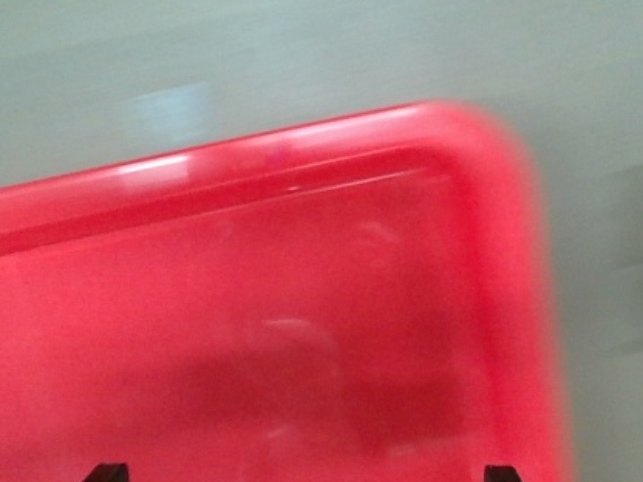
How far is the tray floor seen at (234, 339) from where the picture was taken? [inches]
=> 9.1
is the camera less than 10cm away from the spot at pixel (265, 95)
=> No
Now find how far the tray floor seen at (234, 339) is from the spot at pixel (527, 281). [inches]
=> 4.4
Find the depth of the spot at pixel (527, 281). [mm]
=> 208
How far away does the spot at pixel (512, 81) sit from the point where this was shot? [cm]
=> 22.1
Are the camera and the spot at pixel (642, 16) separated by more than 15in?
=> No
